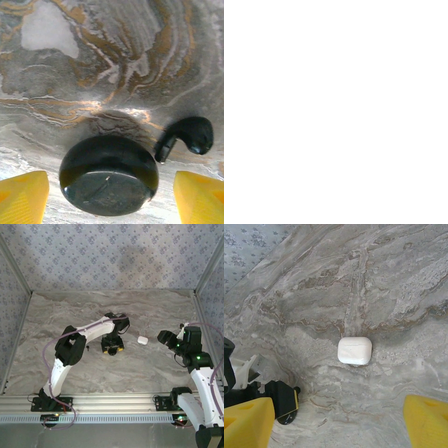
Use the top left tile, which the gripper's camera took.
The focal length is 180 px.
- How far back from the lens is the short stem seen at x=190, y=134? Tell me briefly.
- About 8 centimetres from the camera.
- Is distance camera to the point at x=122, y=144 smaller than 3.7 centimetres?
- No.
- Compare the depth of the point at x=7, y=28 and the point at x=6, y=124. Which is farther? Tell me briefly.
- Farther: the point at x=6, y=124
- I'd like the distance from the camera to the point at x=180, y=173. Answer in a sentence.
- It's about 8 centimetres away.
- Estimate how far from the lens the point at x=188, y=141 is. Tell me briefly.
- Maybe 8 centimetres.
- Depth of the point at x=109, y=200 from the viewer? Tell me briefly.
- About 9 centimetres from the camera.
